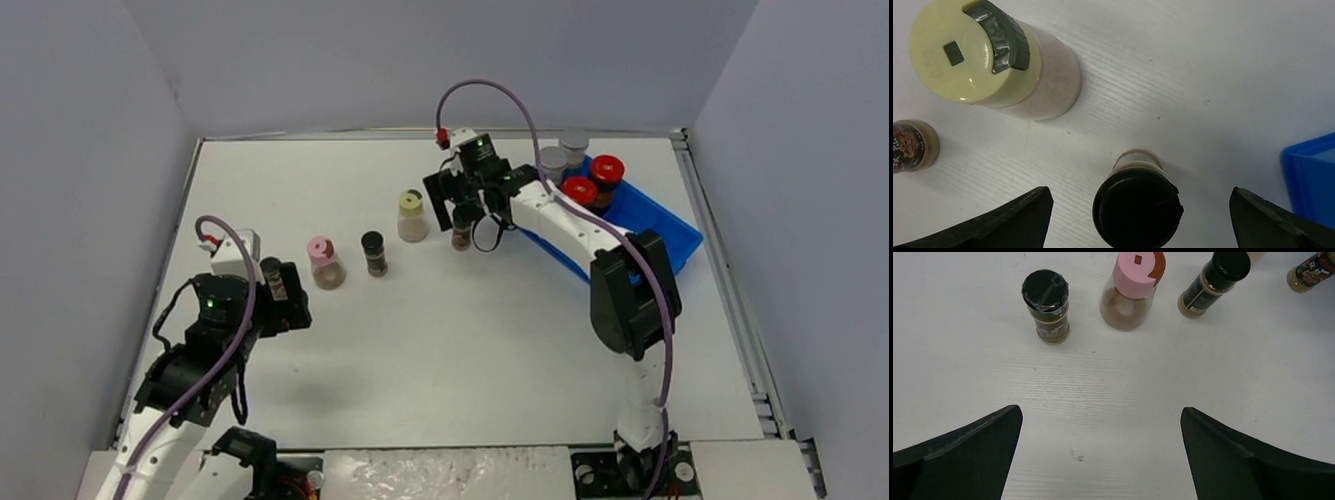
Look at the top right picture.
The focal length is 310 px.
- How far does the hand need to go straight ahead to be even with the cream-lidded jar at pixel 977,49?
- 0.035 m.
- Which direction and how far sideways to align the fingertips with the cream-lidded jar at pixel 977,49?
- Left by 0.069 m.
